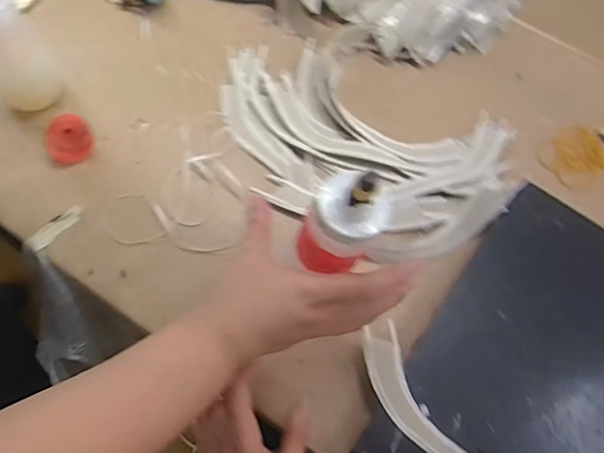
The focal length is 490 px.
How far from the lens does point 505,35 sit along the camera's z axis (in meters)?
0.602

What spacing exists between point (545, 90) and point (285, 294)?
43.9 centimetres

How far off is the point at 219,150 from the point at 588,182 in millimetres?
376

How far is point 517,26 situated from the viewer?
60.6 cm

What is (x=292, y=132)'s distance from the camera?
0.511 meters

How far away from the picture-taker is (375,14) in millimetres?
566

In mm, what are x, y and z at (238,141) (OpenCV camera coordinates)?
(-68, -88, 509)

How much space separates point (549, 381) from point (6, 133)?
55.5 centimetres

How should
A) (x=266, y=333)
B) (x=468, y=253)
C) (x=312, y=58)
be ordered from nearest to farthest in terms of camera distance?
1. (x=266, y=333)
2. (x=468, y=253)
3. (x=312, y=58)

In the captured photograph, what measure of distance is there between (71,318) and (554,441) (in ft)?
1.429

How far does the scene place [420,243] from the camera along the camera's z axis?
1.603 ft

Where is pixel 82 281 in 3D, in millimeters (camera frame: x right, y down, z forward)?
(-204, 51, 430)

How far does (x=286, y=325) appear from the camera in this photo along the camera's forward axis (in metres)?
0.326

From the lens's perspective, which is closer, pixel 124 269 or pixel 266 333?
pixel 266 333

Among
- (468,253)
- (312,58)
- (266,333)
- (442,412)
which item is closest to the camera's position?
(266,333)

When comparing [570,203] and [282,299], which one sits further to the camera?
[570,203]

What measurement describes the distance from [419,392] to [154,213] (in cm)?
28.1

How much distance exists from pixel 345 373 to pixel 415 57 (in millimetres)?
352

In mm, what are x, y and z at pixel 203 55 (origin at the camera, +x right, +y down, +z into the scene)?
(-111, -188, 536)

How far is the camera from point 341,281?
12.93 inches

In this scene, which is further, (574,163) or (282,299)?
(574,163)

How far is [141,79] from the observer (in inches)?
20.24

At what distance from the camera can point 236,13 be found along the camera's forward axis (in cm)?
57.4
